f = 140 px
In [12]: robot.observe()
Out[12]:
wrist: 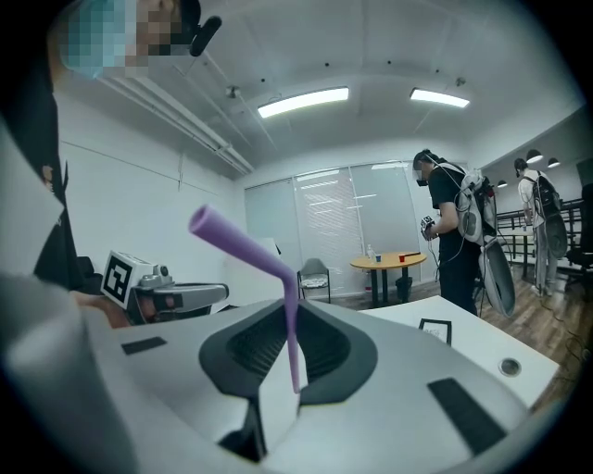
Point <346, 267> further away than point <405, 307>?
yes
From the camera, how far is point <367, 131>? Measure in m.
2.31
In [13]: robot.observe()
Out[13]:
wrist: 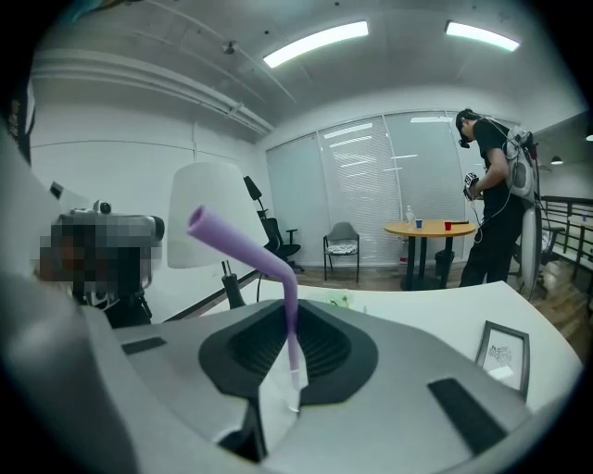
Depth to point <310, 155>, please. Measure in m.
2.19
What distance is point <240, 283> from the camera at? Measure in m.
2.18
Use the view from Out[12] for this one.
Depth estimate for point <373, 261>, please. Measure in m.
1.52
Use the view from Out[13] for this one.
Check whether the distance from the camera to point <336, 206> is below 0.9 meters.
no
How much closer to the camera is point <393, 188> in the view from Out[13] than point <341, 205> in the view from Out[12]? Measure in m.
0.67
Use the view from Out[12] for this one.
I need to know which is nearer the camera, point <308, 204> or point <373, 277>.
point <373, 277>
